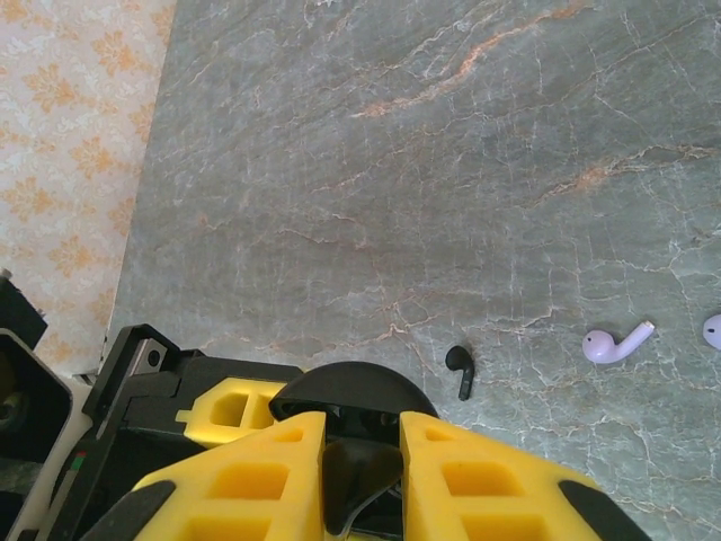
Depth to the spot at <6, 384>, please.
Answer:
About 3.8 inches.
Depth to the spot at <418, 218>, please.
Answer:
About 11.7 inches.
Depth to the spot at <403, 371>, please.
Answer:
About 11.6 inches.
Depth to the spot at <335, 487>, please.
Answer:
About 3.2 inches.
